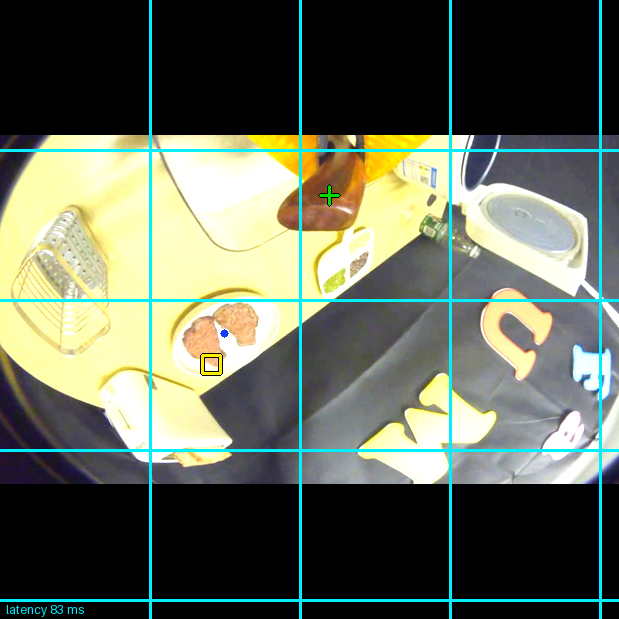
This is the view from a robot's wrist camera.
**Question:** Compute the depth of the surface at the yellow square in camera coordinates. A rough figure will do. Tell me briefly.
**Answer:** 17 inches from the camera.

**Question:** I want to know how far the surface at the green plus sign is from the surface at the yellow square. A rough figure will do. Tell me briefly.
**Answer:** approx 18 inches

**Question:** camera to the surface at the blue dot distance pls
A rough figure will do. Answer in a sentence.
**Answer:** It's 17 inches away.

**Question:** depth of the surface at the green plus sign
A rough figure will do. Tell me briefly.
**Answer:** Around 3 inches.

